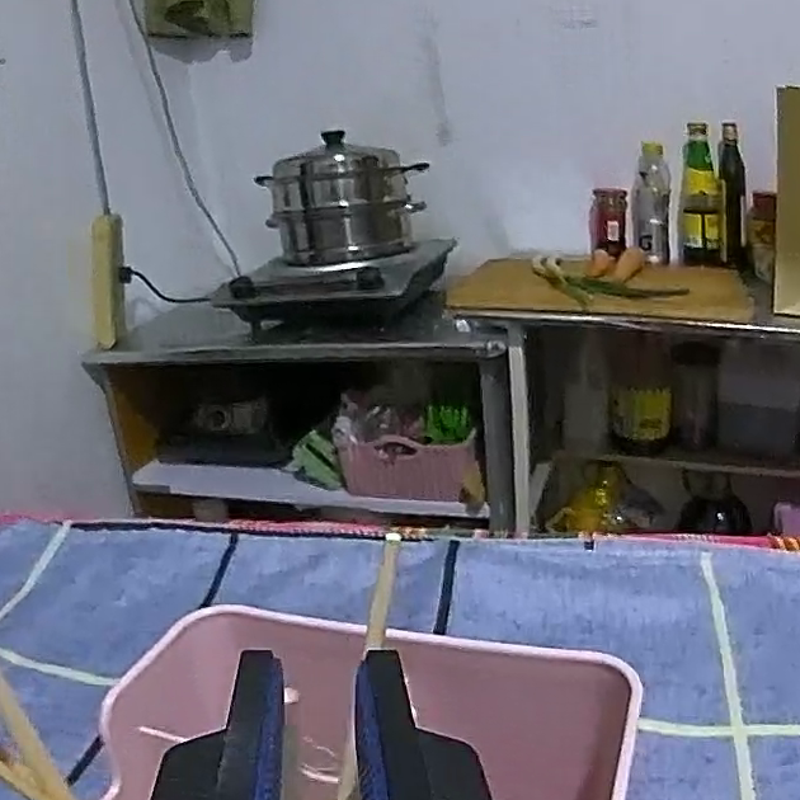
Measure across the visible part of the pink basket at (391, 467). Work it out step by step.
Physical size ≈ 21.7 cm
Opposite edges: (342, 469), (475, 469)
Size in the image = 475 - 342 = 133 px
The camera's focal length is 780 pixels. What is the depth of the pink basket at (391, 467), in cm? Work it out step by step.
Distance from the camera = focal length × physical size / size in the image = 780 × 21.7 / 133 = 127.3 cm
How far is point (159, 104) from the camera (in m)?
1.446
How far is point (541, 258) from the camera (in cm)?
127.2
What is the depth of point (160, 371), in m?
1.459
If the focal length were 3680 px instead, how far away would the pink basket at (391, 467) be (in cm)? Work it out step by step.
Distance from the camera = focal length × physical size / size in the image = 3680 × 21.7 / 133 = 600.4 cm
